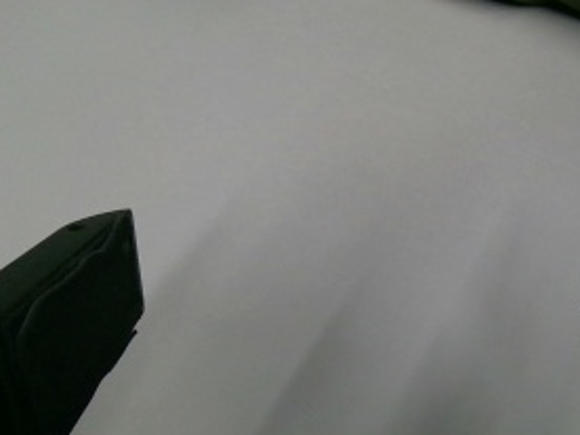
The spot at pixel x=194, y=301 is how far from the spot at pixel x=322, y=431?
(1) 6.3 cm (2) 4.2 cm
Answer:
(1)
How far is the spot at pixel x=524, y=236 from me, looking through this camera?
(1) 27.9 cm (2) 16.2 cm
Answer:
(2)
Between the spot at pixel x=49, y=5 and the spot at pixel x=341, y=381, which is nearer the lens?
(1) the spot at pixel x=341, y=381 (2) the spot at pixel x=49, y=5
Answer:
(1)
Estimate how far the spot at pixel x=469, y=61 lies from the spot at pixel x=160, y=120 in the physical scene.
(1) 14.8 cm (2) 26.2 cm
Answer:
(1)
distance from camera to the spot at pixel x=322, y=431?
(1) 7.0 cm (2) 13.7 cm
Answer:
(2)
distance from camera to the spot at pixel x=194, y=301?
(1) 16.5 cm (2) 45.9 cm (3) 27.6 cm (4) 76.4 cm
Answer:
(1)
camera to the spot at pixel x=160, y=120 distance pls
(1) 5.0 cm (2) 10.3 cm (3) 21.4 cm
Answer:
(3)
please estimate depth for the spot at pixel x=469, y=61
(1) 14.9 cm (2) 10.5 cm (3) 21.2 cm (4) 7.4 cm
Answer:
(3)
